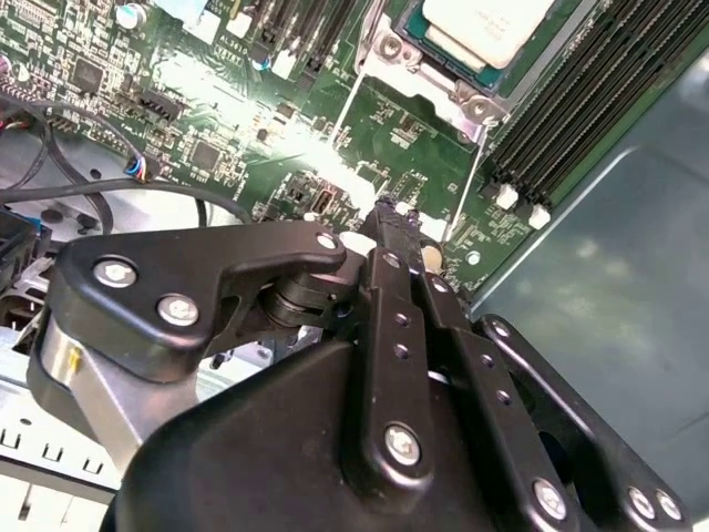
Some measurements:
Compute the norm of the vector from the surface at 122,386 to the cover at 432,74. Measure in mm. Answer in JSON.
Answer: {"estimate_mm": 166}
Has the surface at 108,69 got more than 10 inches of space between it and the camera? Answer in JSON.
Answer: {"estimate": false}
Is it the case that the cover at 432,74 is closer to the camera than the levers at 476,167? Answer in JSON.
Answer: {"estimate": true}
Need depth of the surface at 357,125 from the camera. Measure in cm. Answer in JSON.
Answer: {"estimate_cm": 20.2}
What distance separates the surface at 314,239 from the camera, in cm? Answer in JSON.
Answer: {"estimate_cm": 11.3}
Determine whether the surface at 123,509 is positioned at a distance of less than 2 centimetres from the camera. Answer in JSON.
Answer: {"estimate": false}
